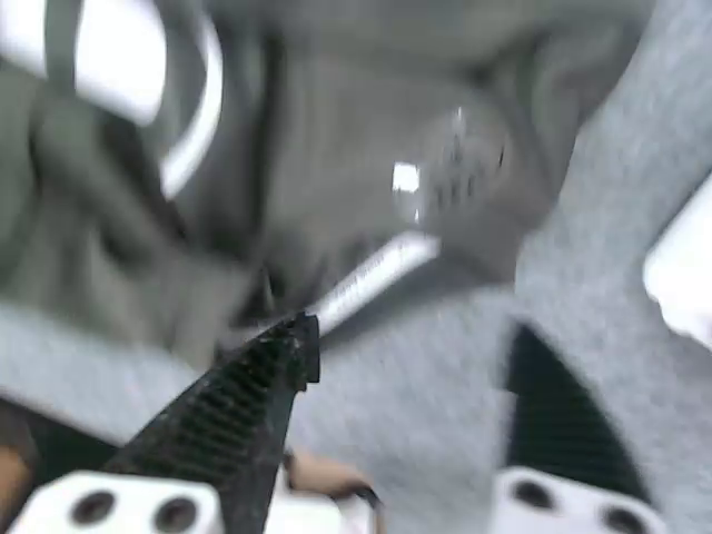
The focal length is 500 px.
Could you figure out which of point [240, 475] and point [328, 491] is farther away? Point [328, 491].
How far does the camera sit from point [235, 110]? ~0.167 meters.
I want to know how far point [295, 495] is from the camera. ~0.271 meters.
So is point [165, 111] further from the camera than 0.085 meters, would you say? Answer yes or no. Yes.
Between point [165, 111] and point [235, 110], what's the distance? ~0.024 meters.
